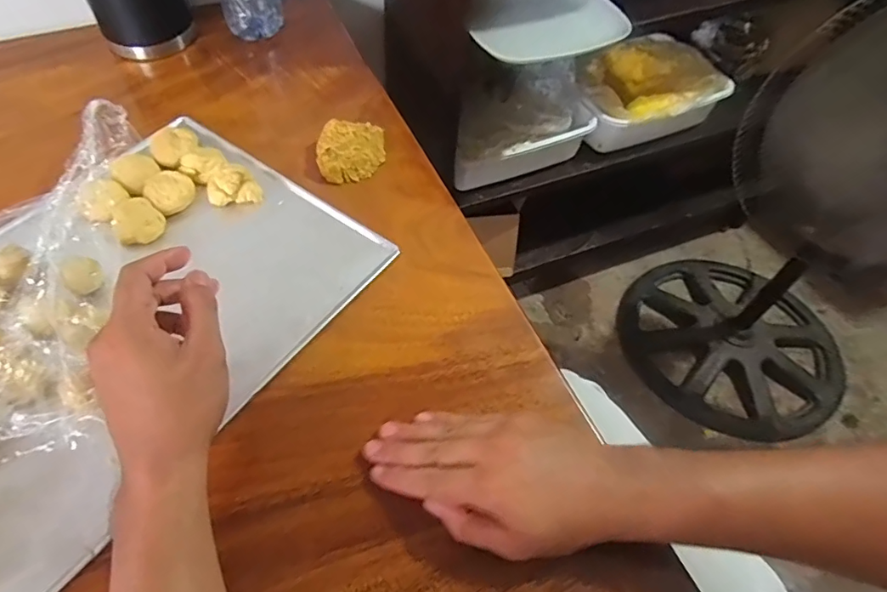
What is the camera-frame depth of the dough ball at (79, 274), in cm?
43.9
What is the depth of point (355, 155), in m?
0.528
